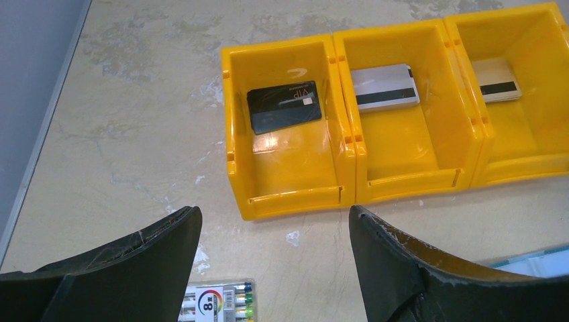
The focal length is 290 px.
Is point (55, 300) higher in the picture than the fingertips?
No.

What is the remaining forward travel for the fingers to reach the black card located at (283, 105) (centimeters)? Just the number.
21.8

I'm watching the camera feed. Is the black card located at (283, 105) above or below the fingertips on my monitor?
Above.

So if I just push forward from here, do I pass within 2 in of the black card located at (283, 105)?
No.

